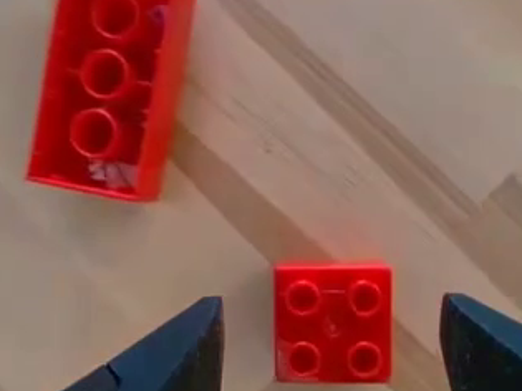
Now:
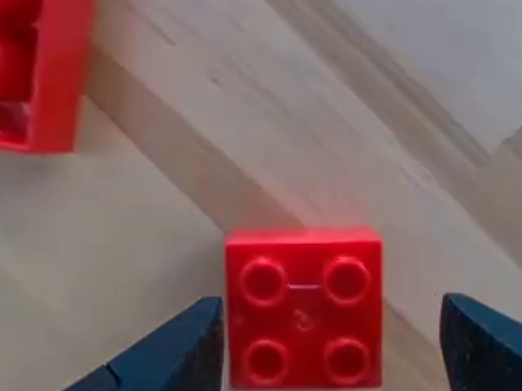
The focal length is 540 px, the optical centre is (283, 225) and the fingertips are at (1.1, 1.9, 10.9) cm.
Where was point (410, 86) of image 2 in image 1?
[414, 154]
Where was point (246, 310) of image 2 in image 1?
[289, 319]
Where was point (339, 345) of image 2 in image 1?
[359, 347]
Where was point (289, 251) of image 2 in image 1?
[321, 274]
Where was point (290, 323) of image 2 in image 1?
[322, 330]
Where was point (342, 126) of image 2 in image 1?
[363, 184]
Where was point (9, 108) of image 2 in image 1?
[119, 169]
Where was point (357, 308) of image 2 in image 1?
[372, 319]
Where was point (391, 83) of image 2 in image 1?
[400, 152]
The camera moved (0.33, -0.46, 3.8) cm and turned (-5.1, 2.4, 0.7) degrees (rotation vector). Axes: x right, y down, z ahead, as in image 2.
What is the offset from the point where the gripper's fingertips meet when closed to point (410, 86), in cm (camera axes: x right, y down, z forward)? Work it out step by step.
In image 1: (414, 154)
Lens distortion: small
Corrected for the turn = (414, 154) rotated by (5.1, -2.4, -0.7) degrees = (391, 104)
Parallax in x = 391 − 410 = -19 px
Pixels from centre = 391 − 283 = 108 px
Depth = (focal length × move right − pixels from centre × move ahead) ÷ parallax = (540 × 0.33 − 108 × 3.8) ÷ (-19) = (178.2 − 410.4) ÷ (-19) = -232.2 ÷ (-19) = 12.2 cm
Right of the camera = (x − centre x) × depth ÷ focal length = (410 − 283) × 12.2 ÷ 540 = 2.9 cm
Down from the camera = (y − centre y) × depth ÷ focal length = (86 − 225) × 12.2 ÷ 540 = -3.1 cm
Offset = (right, down, depth) − fingertips = (2.9, -3.1, 12.2) − (1.1, 1.9, 10.9) = (1.8, -5.0, 1.3) cm
Between the fingers? no
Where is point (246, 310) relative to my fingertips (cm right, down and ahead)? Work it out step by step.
In image 1: (289, 319)
Lens distortion: small
Corrected for the turn = (289, 319) rotated by (5.1, -2.4, -0.7) degrees = (267, 270)
Parallax in y = 270 − 310 = -40 px
Pixels from centre = 270 − 225 = 45 px
Depth = (focal length × move down − pixels from centre × move ahead) ÷ parallax = (540 × (-0.46) − 45 × 3.8) ÷ (-40) = (-248.4 − 171) ÷ (-40) = -419.4 ÷ (-40) = 10.5 cm
Right of the camera = (x − centre x) × depth ÷ focal length = (246 − 283) × 10.5 ÷ 540 = -0.7 cm
Down from the camera = (y − centre y) × depth ÷ focal length = (310 − 225) × 10.5 ÷ 540 = 1.7 cm
Offset = (right, down, depth) − fingertips = (-0.7, 1.7, 10.5) − (1.1, 1.9, 10.9) = (-1.8, -0.2, -0.4) cm
Between the fingers? yes
